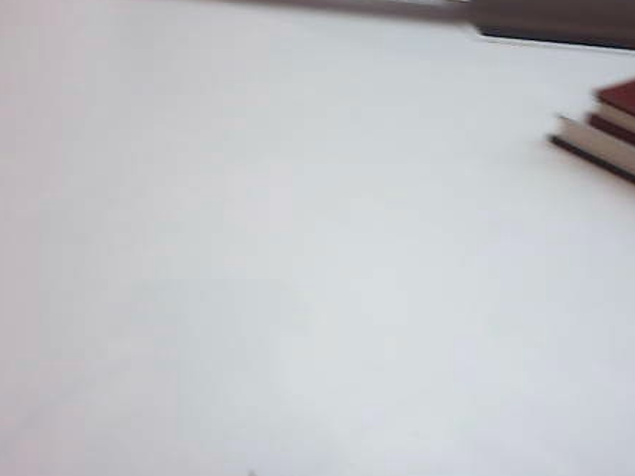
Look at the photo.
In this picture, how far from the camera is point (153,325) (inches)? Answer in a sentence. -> In camera coordinates, point (153,325) has a depth of 12.1 inches.
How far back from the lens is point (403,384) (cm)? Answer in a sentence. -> Point (403,384) lies at roughly 28.6 centimeters from the camera.
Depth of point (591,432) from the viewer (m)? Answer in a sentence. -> From the lens, point (591,432) is about 0.271 meters away.
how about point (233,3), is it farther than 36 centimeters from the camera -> Yes.
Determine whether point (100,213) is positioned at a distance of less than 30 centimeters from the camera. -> No.
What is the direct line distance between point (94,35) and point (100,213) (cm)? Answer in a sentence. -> As the crow flies, point (94,35) to point (100,213) is 28.9 centimeters.
